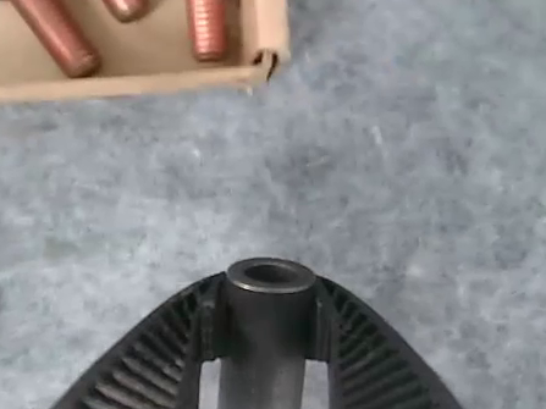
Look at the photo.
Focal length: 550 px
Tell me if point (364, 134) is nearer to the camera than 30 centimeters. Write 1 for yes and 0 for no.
1
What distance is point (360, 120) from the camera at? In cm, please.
About 14.6 centimeters.
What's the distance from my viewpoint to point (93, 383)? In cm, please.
Approximately 9.3 centimeters.
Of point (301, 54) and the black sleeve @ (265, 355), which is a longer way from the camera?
I think point (301, 54).
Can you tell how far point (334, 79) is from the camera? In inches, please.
Roughly 5.7 inches.
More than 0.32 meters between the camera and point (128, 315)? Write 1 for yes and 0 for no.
0
